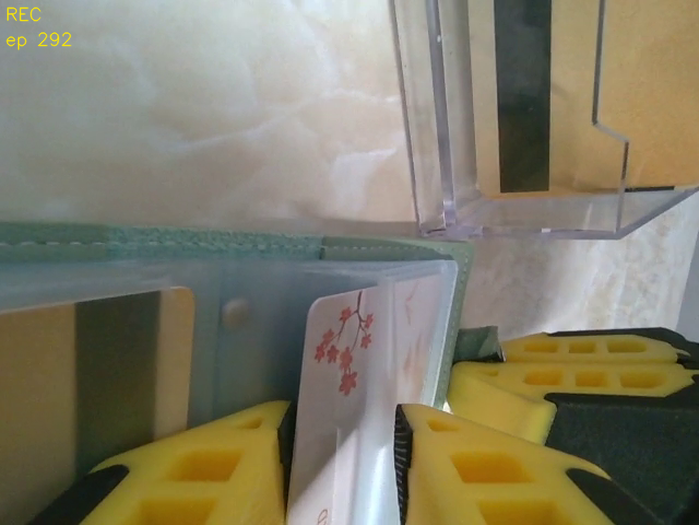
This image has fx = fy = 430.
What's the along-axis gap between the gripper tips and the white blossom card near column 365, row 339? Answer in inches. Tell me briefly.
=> Roughly 0.3 inches.
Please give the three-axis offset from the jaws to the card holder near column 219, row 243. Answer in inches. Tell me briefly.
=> You'd move 1.0 inches left, 1.6 inches up and 0.2 inches forward.
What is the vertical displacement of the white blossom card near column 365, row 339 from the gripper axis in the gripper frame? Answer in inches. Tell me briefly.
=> Offset is 0.7 inches up.
